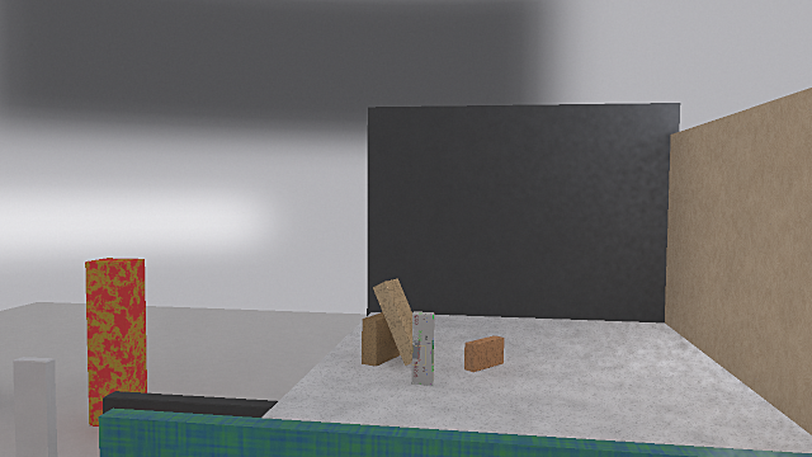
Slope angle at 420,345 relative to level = 90°
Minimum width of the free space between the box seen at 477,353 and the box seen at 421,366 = 3 inches
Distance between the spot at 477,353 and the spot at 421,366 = 5 inches
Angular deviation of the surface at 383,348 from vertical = 0°
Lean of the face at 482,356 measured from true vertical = 0°
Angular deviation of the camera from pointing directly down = 87°
